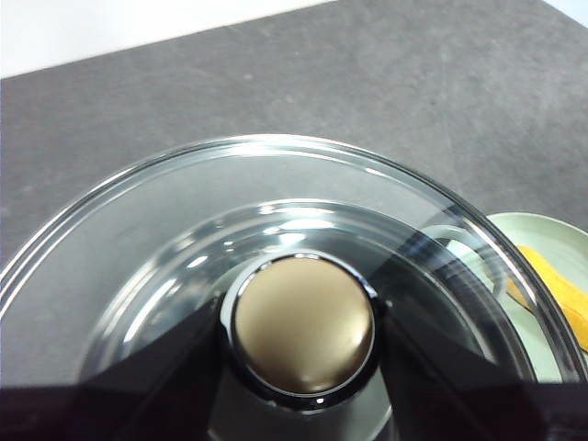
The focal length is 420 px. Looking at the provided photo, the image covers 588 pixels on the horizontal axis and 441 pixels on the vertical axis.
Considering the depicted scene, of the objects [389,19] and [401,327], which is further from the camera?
[389,19]

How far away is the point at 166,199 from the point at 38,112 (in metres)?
0.447

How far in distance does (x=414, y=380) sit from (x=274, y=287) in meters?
0.040

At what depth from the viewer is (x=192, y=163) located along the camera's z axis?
181mm

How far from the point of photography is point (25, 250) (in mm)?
152

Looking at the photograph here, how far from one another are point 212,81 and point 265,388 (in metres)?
0.533

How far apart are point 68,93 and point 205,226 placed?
1.563 feet

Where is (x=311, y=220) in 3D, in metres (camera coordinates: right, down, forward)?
(0.005, 0.000, 0.175)

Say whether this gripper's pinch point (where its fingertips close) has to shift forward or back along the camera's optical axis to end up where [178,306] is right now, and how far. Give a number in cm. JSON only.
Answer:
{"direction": "forward", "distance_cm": 2.2}

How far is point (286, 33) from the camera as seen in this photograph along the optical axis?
643mm

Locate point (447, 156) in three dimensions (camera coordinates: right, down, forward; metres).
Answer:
(0.179, -0.079, 0.509)

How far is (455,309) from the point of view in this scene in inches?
6.24

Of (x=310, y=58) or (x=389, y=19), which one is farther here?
(x=389, y=19)

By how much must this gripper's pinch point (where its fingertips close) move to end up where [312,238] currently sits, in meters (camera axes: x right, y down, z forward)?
(0.005, -0.020, 0.039)

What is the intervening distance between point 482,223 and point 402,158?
13.52 inches

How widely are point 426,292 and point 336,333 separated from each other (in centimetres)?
7.1

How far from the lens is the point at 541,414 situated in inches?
2.05

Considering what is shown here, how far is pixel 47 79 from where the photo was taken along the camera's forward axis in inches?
21.66

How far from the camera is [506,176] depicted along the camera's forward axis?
494mm

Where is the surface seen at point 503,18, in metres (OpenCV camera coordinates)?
(0.341, -0.340, 0.704)

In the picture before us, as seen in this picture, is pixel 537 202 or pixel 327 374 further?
pixel 537 202

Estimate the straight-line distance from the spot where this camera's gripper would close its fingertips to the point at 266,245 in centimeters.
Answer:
4.4

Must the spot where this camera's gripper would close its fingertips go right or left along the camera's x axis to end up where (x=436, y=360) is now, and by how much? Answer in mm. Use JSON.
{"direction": "right", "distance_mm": 28}

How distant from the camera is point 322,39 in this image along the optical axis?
638 millimetres

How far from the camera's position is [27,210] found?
0.429 metres

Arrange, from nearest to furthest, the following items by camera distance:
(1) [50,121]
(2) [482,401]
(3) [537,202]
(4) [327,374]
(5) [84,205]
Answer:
(2) [482,401] < (4) [327,374] < (5) [84,205] < (3) [537,202] < (1) [50,121]

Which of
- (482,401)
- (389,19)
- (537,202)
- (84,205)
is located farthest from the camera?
(389,19)
